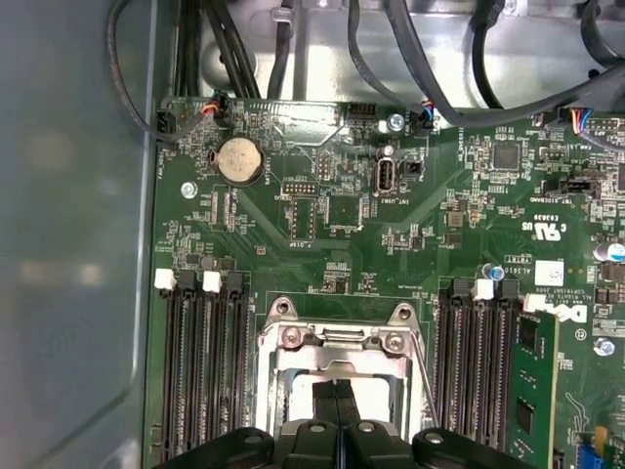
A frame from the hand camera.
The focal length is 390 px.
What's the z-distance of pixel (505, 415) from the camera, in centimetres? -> ~17.3 cm.
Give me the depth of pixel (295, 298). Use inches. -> ~7.1 in.
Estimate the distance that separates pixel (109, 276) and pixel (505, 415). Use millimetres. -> ~180 mm.
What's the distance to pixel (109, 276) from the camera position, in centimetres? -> ~15.0 cm.
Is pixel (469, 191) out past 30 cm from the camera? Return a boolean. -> False
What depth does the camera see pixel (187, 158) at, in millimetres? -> ~181 mm.
